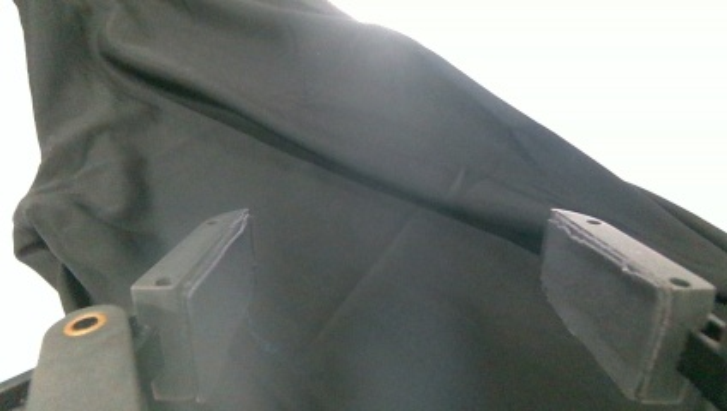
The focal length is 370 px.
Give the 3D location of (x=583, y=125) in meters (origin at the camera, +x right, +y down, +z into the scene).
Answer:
(0.113, -0.041, 0.189)

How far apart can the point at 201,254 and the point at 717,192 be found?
20.5 cm

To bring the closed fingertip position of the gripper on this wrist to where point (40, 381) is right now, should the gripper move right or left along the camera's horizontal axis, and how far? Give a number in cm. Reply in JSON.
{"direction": "left", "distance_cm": 5.4}

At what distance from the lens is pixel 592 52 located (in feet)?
0.711

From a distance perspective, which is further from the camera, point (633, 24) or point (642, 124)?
point (633, 24)

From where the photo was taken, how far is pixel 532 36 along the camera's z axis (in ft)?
0.747

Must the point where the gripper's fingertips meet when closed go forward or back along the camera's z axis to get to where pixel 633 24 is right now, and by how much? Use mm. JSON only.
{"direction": "forward", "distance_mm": 115}

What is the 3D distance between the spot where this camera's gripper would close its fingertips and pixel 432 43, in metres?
0.166

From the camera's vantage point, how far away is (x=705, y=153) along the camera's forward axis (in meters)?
0.173

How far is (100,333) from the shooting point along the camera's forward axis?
0.060 metres

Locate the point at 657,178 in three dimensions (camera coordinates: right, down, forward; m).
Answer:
(0.135, -0.013, 0.168)

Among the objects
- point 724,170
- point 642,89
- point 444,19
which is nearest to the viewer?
point 724,170

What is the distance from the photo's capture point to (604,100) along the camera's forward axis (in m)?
0.196

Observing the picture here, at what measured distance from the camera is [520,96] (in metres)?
0.203

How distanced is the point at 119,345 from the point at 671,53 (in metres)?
0.284

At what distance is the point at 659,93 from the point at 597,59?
3.7cm

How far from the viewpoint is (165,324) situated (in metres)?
0.065

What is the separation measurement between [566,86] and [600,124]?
0.099ft

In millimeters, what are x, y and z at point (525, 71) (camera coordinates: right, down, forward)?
(94, -78, 213)

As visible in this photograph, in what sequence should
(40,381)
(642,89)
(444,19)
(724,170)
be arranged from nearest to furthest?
(40,381) < (724,170) < (642,89) < (444,19)

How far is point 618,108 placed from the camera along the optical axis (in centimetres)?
19.2

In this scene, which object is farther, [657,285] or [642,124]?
[642,124]

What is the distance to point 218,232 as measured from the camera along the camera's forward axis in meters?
0.086

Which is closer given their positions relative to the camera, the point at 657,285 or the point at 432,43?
the point at 657,285

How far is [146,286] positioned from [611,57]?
0.837 ft

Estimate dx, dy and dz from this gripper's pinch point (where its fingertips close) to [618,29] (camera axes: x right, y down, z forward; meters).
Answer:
(0.147, -0.116, 0.113)
